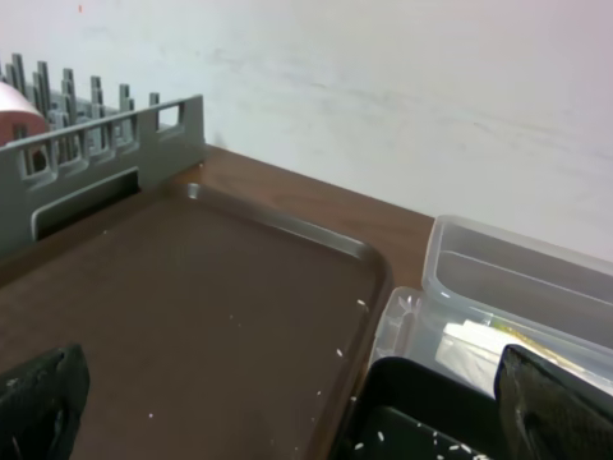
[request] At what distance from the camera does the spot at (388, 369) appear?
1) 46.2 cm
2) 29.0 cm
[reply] 2) 29.0 cm
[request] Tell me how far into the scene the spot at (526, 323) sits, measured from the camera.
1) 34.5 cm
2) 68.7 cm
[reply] 1) 34.5 cm
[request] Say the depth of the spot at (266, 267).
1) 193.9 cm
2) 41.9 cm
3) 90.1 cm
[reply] 2) 41.9 cm
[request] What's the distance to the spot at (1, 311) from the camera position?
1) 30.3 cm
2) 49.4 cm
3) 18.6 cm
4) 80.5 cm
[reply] 1) 30.3 cm
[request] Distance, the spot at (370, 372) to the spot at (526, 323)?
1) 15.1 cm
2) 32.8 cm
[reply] 1) 15.1 cm
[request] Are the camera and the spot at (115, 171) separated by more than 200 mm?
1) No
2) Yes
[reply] 2) Yes
